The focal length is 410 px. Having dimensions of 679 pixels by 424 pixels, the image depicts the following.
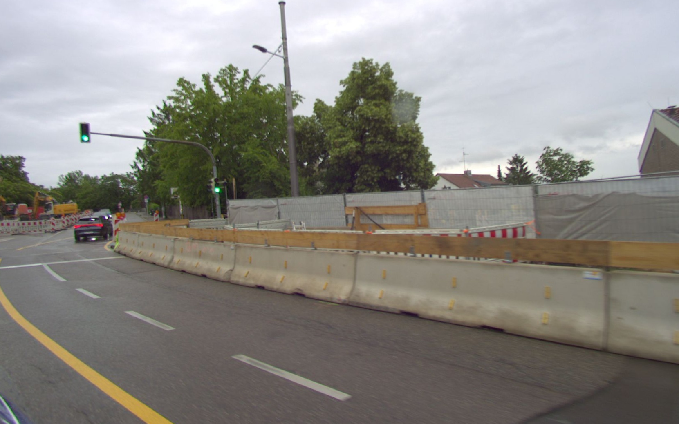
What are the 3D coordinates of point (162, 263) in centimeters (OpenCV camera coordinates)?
(-512, 144, 1174)

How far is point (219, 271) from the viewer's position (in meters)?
9.24

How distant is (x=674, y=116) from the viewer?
1832 cm

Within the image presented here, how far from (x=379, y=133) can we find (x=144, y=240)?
9.59 m

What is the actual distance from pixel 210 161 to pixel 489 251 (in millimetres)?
25118

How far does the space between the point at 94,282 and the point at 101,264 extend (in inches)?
152

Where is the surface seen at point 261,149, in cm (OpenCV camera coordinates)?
(-483, -372, 2497)

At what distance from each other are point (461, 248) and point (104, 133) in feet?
69.3

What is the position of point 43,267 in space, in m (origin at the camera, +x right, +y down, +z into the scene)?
(-8.61, 1.58, 11.76)

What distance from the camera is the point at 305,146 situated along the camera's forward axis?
1935cm

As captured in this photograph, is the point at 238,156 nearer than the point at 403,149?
No

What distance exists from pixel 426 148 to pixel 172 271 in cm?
1157

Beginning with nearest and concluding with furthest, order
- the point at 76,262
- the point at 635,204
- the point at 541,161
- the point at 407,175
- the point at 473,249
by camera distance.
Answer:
the point at 473,249 → the point at 635,204 → the point at 76,262 → the point at 407,175 → the point at 541,161

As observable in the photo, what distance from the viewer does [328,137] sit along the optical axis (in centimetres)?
2008

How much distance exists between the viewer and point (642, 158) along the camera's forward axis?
24.3m

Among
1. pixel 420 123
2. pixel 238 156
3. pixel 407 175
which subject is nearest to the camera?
pixel 420 123

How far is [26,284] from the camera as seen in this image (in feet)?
28.8

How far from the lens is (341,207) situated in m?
15.5

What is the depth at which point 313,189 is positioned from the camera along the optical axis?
781 inches

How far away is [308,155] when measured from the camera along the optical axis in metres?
19.5

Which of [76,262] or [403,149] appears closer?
[76,262]

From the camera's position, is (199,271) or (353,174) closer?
(199,271)

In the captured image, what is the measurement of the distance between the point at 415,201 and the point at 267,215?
7337 mm
